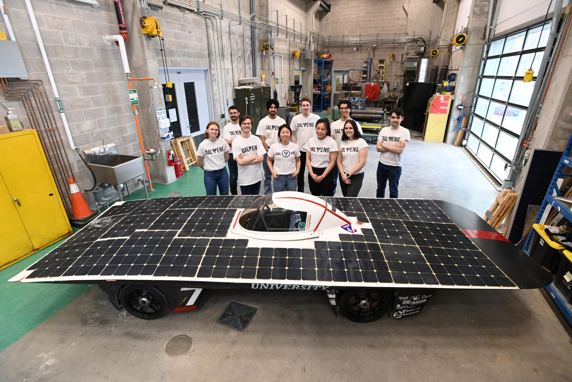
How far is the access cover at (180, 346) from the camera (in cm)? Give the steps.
Edge pixels: (165, 345), (191, 345)
Physical size ~ 23.8 cm
Size in pixels = 191 - 165 = 26 px
Focal length ~ 270 px
Depth = focal length * physical size / size in pixels = 270 * 23.8 / 26 = 247.2 cm
